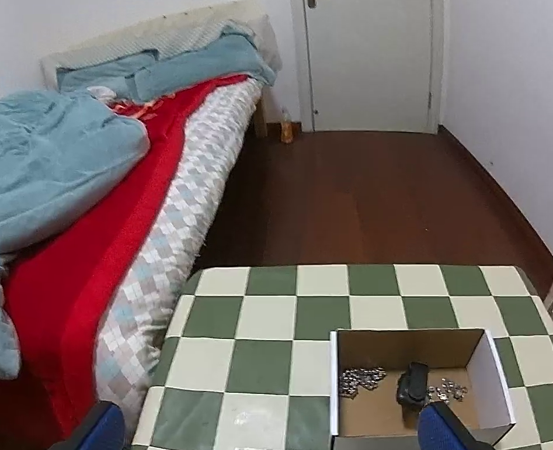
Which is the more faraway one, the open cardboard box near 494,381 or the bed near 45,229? The bed is deeper.
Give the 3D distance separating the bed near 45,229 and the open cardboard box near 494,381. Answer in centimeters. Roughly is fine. It's about 73 centimeters.
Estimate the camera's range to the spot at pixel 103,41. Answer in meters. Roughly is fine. Looks like 1.95 meters.
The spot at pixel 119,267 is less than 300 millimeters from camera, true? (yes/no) No
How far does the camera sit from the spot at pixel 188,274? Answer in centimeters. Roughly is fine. It's about 63 centimeters away.
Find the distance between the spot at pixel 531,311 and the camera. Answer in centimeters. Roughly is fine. Somewhere near 43 centimeters.
